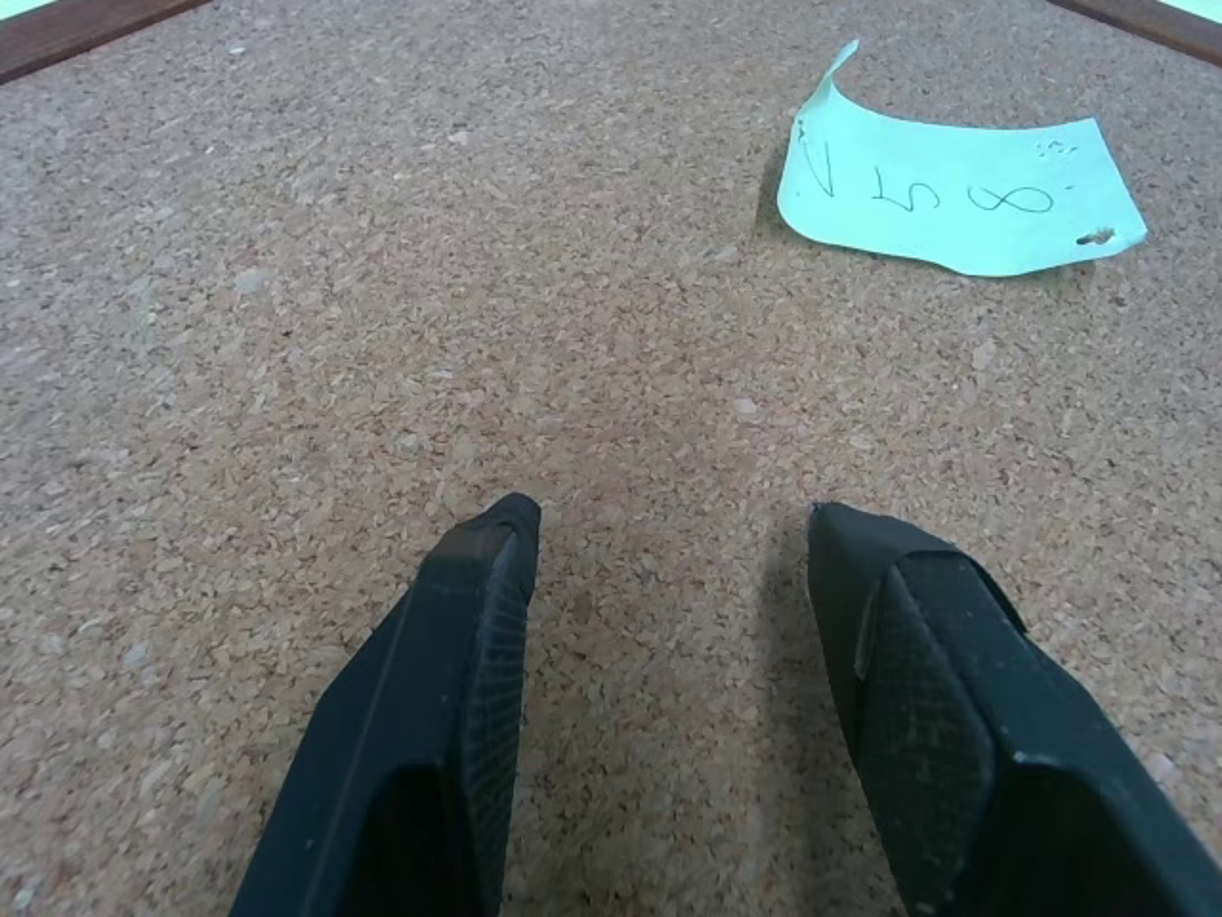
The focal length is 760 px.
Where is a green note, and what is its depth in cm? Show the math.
Location: (978, 201)
Edge pixels: (793, 127), (1142, 240)
Apparent size = √((1142 - 793)² + (240 - 127)²) = 367 px
Physical size ≈ 7.2 cm
Distance from the camera = focal length · physical size / apparent size = 760 · 7.2 / 367 = 14.9 cm
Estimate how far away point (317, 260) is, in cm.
13.1
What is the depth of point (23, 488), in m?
0.10
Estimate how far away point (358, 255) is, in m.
0.13
